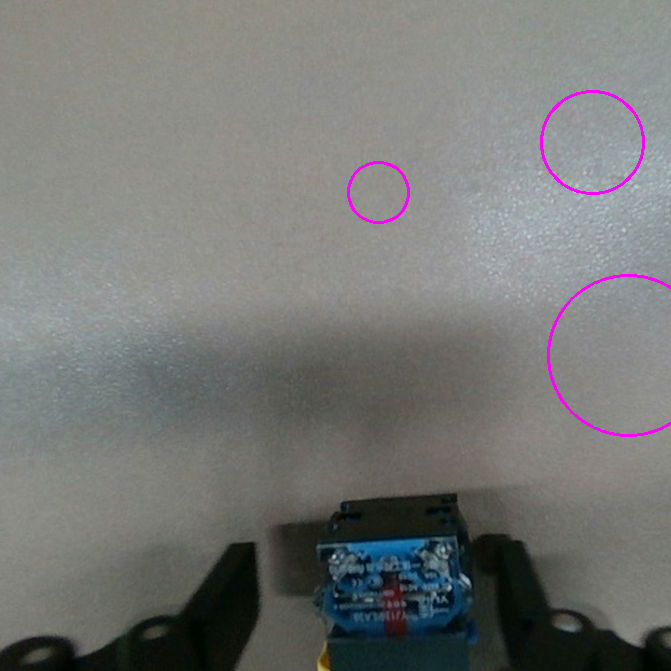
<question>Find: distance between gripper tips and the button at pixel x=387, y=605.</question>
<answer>1.3 in.</answer>
